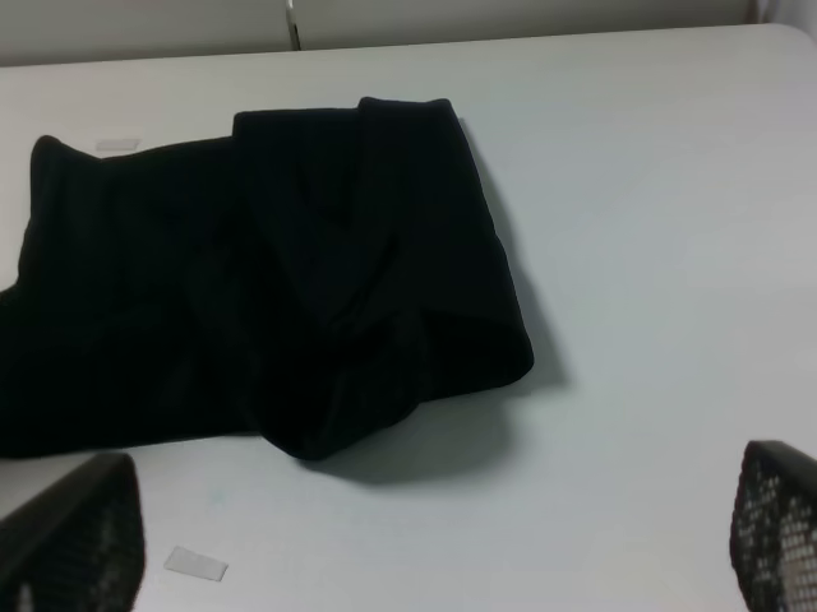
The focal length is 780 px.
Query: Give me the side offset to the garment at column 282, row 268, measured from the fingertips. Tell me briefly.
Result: Probably 69 mm left.
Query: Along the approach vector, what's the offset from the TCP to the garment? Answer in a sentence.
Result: That'd be 340 mm.
